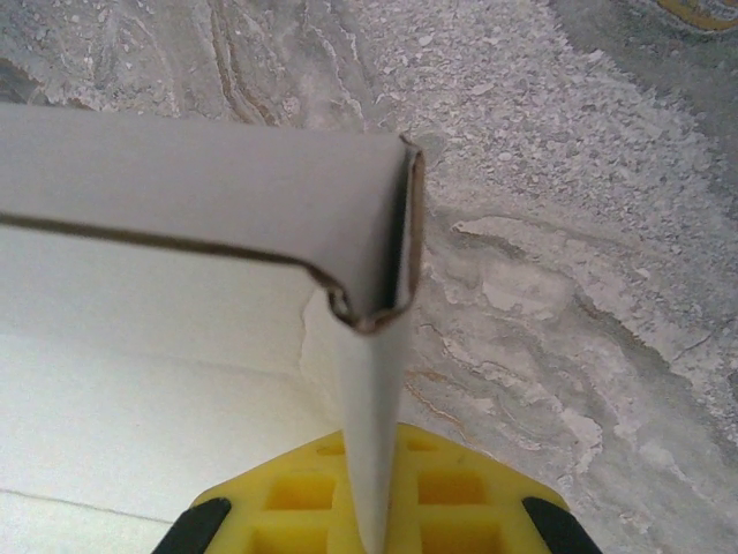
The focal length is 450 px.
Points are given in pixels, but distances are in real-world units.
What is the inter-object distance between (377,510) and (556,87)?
11.4cm

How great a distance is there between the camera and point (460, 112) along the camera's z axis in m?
0.131

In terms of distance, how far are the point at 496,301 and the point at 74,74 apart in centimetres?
19.6

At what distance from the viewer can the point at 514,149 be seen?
127 millimetres

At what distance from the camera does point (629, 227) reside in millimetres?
118

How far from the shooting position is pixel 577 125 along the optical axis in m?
0.120

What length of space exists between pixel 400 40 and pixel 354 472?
0.400ft

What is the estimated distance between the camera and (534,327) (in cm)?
13.1

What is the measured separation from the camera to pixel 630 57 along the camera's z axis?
11.4 centimetres

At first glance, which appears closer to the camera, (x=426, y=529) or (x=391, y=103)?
(x=426, y=529)

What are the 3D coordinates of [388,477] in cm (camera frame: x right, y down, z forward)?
(0.3, 3.1, 6.9)

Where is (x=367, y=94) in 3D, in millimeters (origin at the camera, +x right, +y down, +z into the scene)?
(-1, -58, 142)

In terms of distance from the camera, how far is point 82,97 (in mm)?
189

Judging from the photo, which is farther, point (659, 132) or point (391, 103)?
point (391, 103)

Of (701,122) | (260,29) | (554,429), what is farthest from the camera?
(260,29)

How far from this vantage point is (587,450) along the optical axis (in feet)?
0.422

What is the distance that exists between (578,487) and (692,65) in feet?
0.384

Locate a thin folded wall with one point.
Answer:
(375, 404)
